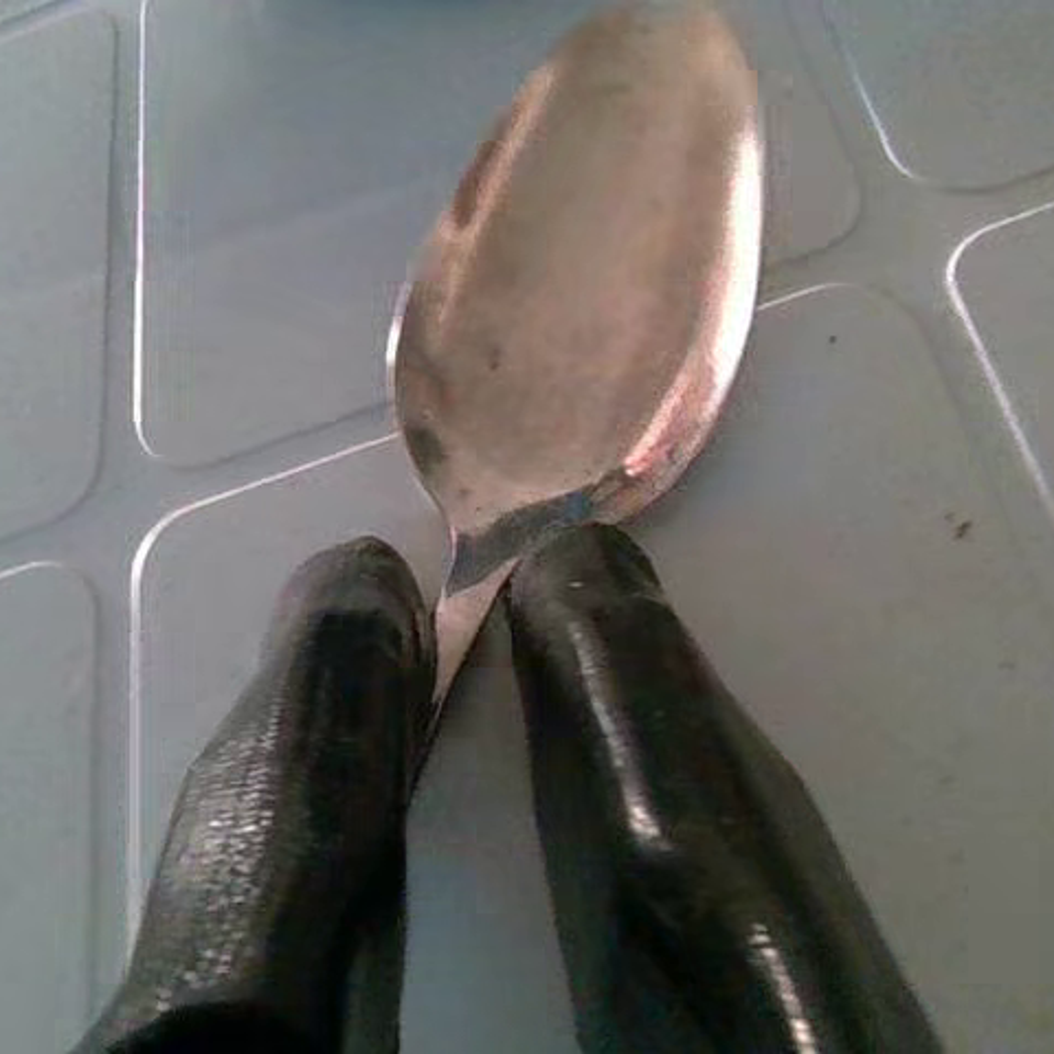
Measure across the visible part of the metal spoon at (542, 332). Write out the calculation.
Physical span ≈ 4.4 cm
Endpoints: (416, 262), (713, 429)
Apparent span = √((713 − 416)² + (429 − 262)²) = 341 px
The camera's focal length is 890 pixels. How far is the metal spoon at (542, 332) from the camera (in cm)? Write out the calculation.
Depth = focal length × physical span ÷ apparent span = 890 × 4.4 ÷ 341 = 11.5 cm
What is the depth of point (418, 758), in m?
0.089
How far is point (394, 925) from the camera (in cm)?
6.6
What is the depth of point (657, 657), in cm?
7.1
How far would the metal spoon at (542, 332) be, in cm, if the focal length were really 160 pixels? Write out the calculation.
Depth = focal length × physical span ÷ apparent span = 160 × 4.4 ÷ 341 = 2.1 cm
